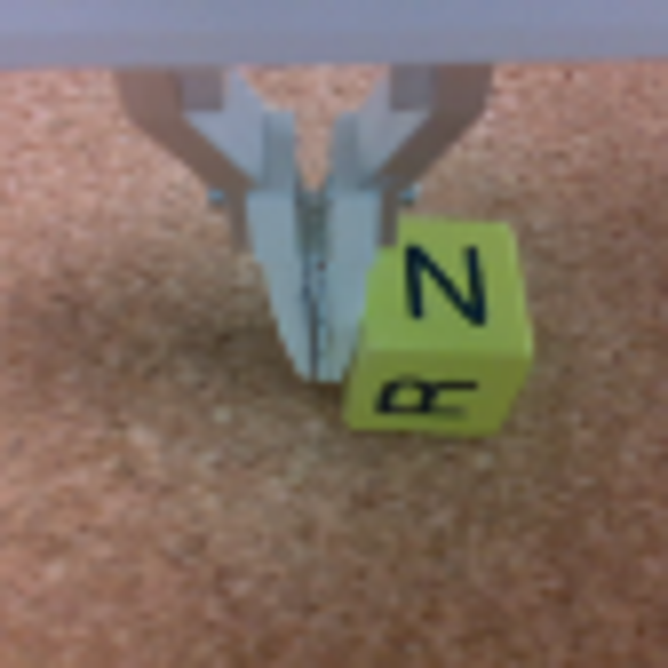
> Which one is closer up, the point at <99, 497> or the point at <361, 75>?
point at <99, 497>
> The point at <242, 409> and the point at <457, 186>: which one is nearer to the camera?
point at <242, 409>
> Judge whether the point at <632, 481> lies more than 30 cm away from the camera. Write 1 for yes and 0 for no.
0
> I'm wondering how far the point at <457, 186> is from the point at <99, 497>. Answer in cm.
12.6
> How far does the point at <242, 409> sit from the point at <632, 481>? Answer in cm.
8.8
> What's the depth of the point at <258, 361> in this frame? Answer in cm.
19.8
